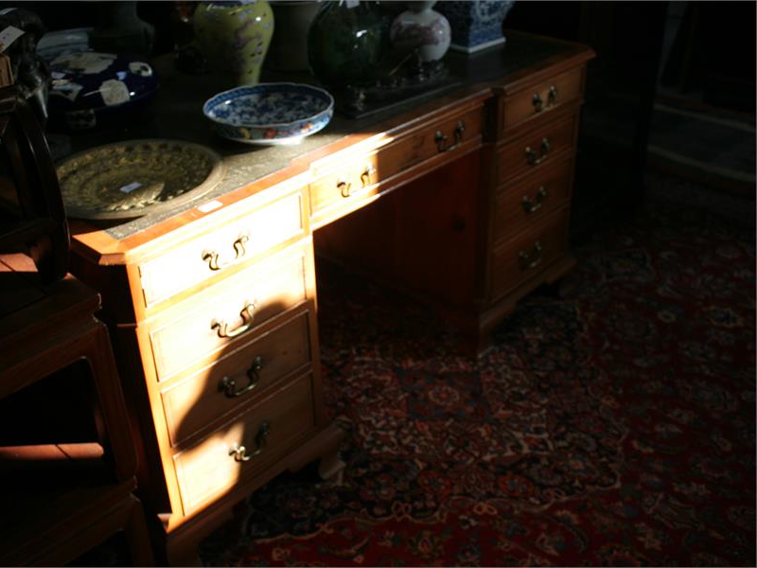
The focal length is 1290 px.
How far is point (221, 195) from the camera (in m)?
2.665
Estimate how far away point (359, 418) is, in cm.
339.4
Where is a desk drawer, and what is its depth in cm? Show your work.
Position in the image: (220, 250)
Edge pixels: (143, 288), (300, 210)
Apparent size = sqrt((300 - 143)^2 + (288 - 210)^2) = 175 px
Actual size: about 36.0 cm
Distance from the camera = focal length * actual size / apparent size = 1290 * 36.0 / 175 = 265.4 cm
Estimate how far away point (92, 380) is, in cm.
244.4
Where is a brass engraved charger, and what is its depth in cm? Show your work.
Position in the image: (137, 177)
Edge pixels: (61, 188), (222, 166)
Apparent size = sqrt((222 - 61)^2 + (188 - 166)^2) = 162 px
Actual size: about 34.8 cm
Distance from the camera = focal length * actual size / apparent size = 1290 * 34.8 / 162 = 277.1 cm
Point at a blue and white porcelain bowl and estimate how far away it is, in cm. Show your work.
Position in the image: (270, 113)
Edge pixels: (204, 115), (333, 110)
Apparent size = sqrt((333 - 204)^2 + (115 - 110)^2) = 129 px
Actual size: about 29.8 cm
Distance from the camera = focal length * actual size / apparent size = 1290 * 29.8 / 129 = 298.0 cm
